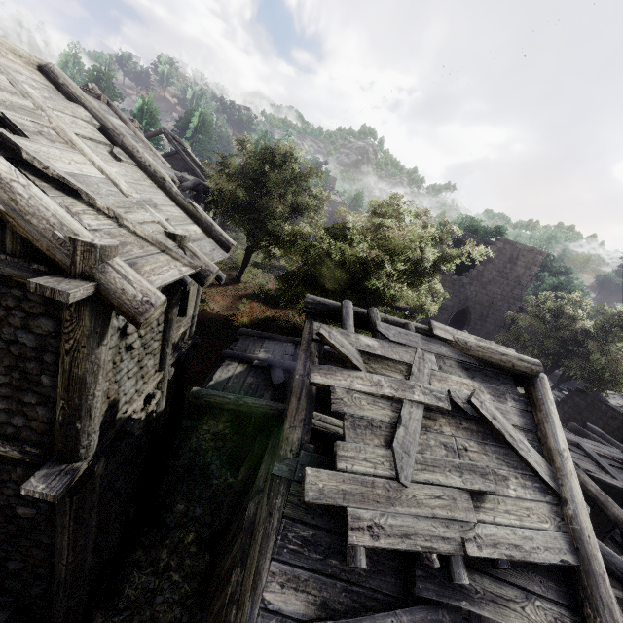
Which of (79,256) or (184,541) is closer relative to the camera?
(79,256)

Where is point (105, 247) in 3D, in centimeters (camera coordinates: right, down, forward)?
(-271, -84, 410)

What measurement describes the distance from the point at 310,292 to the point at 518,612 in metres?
10.5

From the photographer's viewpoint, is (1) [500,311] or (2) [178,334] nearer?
(2) [178,334]

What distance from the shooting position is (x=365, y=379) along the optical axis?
16.8ft

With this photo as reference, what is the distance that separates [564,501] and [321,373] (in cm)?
447

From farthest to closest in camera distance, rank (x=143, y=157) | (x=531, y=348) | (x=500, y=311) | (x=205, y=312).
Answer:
(x=500, y=311)
(x=531, y=348)
(x=205, y=312)
(x=143, y=157)

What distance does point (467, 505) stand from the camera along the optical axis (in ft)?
14.5

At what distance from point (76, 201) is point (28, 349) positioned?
2.32 metres

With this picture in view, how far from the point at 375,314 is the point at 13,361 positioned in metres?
5.93

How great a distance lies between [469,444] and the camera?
5.16 meters

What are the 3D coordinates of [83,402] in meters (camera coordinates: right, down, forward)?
(-3.33, 1.33, 4.54)

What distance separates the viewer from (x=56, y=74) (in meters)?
7.48

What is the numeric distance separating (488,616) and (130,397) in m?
6.56

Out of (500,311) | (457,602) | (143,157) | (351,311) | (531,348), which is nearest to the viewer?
(457,602)

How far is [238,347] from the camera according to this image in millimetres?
10602

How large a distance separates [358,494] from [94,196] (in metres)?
6.03

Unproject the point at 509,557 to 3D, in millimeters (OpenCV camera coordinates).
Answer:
(2673, 3317, 4203)

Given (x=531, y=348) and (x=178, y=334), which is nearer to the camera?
(x=178, y=334)

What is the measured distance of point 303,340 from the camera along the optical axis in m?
6.30

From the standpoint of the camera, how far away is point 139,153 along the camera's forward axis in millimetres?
8047

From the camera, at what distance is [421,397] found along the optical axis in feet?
17.1

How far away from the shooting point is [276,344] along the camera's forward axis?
37.7 ft
